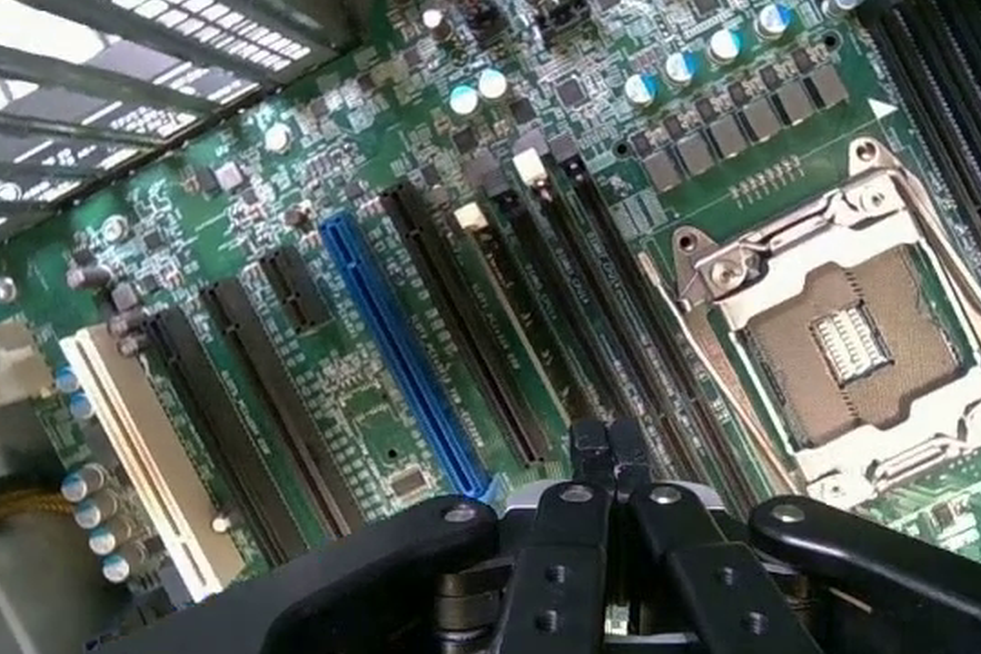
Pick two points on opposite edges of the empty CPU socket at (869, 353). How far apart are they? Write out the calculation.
True span ≈ 8.3 cm
Endpoints: (794, 209), (928, 467)
Span in pixels = √((928 − 794)² + (467 − 209)²) = 291 px
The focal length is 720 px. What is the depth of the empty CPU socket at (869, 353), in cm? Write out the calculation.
Distance from the camera = focal length × true span ÷ span in pixels = 720 × 8.3 ÷ 291 = 20.5 cm
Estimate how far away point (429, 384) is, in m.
0.204
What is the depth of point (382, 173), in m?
0.212
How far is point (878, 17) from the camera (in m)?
0.193
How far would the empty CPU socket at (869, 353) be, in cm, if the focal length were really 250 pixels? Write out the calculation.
Distance from the camera = focal length × true span ÷ span in pixels = 250 × 8.3 ÷ 291 = 7.1 cm
